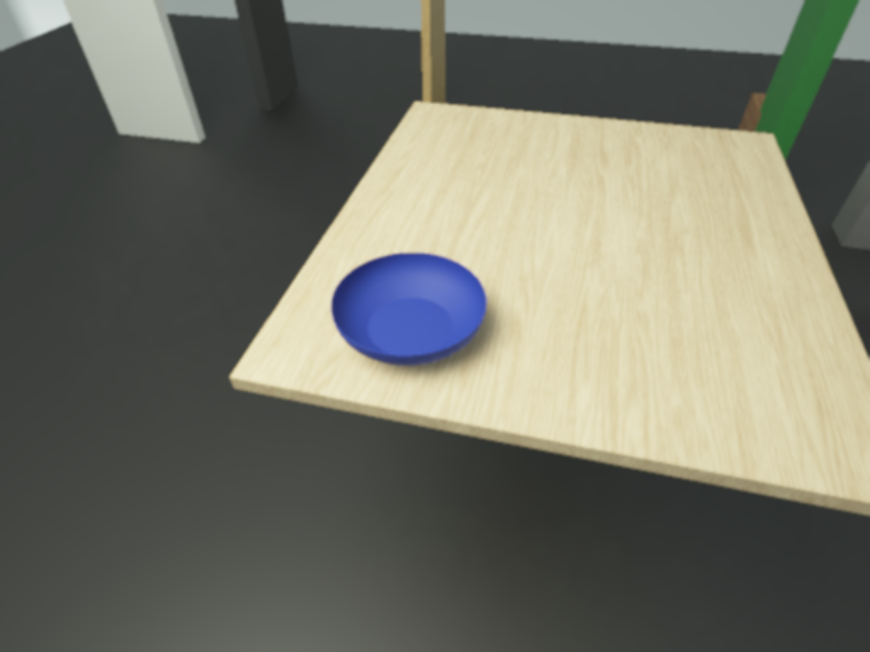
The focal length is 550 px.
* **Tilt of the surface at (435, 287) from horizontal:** 31 deg
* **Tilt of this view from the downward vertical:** 46 deg
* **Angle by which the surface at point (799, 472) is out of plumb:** 90 deg
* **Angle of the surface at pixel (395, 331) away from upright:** 90 deg
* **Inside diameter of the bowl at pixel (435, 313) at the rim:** 9.5 inches
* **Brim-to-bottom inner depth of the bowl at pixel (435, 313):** 2.3 inches
